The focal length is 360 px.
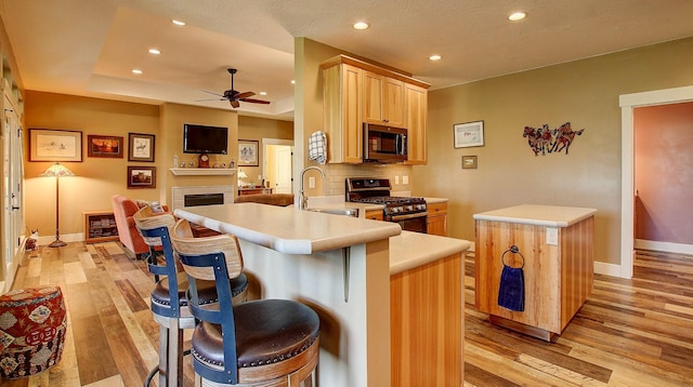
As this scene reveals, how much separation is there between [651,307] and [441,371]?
279cm

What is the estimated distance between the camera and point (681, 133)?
202 inches

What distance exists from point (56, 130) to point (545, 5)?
7.47m

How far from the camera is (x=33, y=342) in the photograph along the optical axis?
83.3 inches

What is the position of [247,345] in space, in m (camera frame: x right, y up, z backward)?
(-0.30, -0.46, -1.07)

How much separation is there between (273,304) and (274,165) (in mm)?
9277

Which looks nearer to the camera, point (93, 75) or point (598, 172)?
point (598, 172)

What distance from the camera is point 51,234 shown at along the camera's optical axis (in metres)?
6.21

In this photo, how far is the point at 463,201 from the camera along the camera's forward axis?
535cm

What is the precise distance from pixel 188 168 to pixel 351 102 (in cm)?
474

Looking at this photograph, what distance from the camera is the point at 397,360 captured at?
1.35 meters

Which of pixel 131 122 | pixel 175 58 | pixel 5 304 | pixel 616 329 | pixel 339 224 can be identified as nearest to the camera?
pixel 339 224

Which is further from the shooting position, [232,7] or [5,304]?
[232,7]

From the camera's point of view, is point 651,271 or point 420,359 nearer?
point 420,359

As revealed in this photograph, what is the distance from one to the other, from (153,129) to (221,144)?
135 cm

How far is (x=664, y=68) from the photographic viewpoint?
382cm

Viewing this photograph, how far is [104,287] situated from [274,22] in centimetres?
326

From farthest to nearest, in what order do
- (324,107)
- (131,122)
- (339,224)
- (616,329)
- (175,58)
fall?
(131,122), (175,58), (324,107), (616,329), (339,224)

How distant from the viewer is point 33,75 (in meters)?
5.04

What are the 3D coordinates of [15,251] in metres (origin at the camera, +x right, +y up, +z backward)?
(-4.05, -0.71, -4.36)

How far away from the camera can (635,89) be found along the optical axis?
3.98 meters

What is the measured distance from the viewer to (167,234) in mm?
1504

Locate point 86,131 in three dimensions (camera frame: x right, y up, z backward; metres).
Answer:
(-4.76, 1.14, -6.49)
